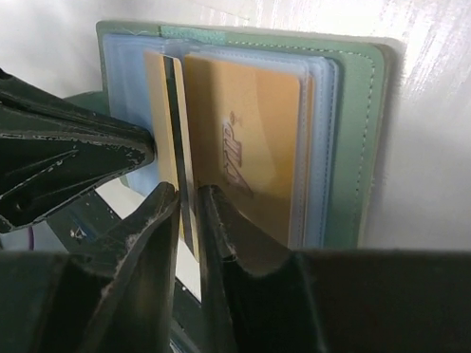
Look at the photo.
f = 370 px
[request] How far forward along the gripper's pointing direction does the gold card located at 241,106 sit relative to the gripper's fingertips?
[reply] 1.4 centimeters.
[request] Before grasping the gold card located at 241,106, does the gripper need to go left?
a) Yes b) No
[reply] b) No
